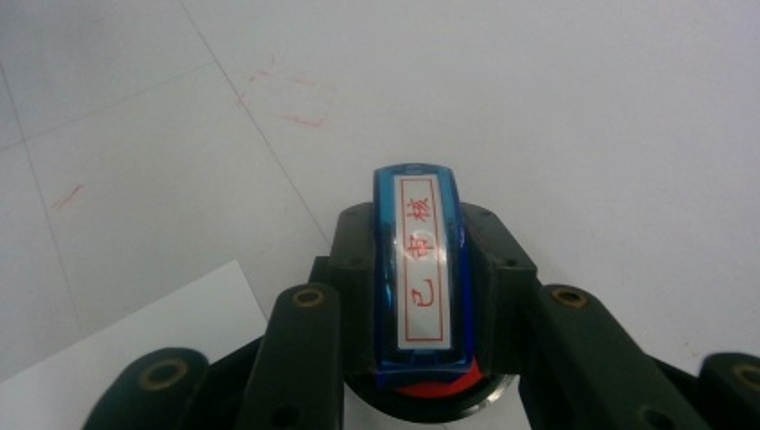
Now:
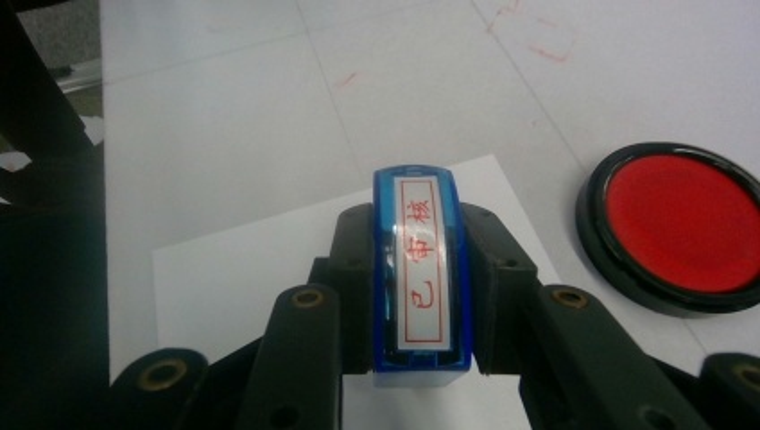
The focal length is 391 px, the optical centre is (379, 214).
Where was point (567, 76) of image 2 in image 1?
[323, 143]
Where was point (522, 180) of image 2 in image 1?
[269, 285]
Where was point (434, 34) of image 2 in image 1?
[177, 119]
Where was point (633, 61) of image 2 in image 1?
[394, 113]
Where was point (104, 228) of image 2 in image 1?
out of view
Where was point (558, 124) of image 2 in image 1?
[311, 205]
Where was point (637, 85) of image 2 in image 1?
[397, 140]
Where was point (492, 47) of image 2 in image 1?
[241, 123]
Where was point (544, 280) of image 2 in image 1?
hidden
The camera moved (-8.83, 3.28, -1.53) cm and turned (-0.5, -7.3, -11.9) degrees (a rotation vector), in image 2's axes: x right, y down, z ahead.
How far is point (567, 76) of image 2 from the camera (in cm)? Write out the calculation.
Match in image 1: (323, 143)
Lens distortion: small
Corrected for the turn = (323, 143) rotated by (0.5, 7.3, 11.9) degrees = (389, 135)
Disparity in x = 389 - 567 = -178 px
Pixels from centre = 389 - 379 = 10 px
Depth = (focal length × move right - pixels from centre × move ahead) / disparity = (391 × (-8.83) - 10 × (-1.53)) / (-178) = (-3452.53 - (-15.3)) / (-178) = -3437.23 / (-178) = 19.3 cm
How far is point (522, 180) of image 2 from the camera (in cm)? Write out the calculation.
Match in image 1: (269, 285)
Lens distortion: small
Corrected for the turn = (269, 285) rotated by (0.5, 7.3, 11.9) degrees = (310, 261)
Disparity in x = 310 - 522 = -212 px
Pixels from centre = 310 - 379 = -69 px
Depth = (focal length × move right - pixels from centre × move ahead) / disparity = (391 × (-8.83) - (-69) × (-1.53)) / (-212) = (-3452.53 - 105.57) / (-212) = -3558.1 / (-212) = 16.8 cm
